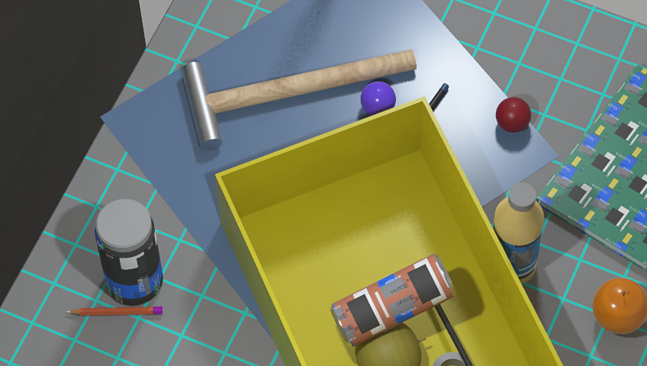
I'd like the distance from the camera to the book at (609, 176). In centimetres, please. A rough figure will do. Write numbers in words.
two hundred sixty-nine centimetres
i need the depth for the ball at (513, 114)
In centimetres, please. A rough figure will do. Write numbers in words.
two hundred seventy centimetres
the camera and the bottle at (520, 229) less than 100 centimetres apart? True or false?
false
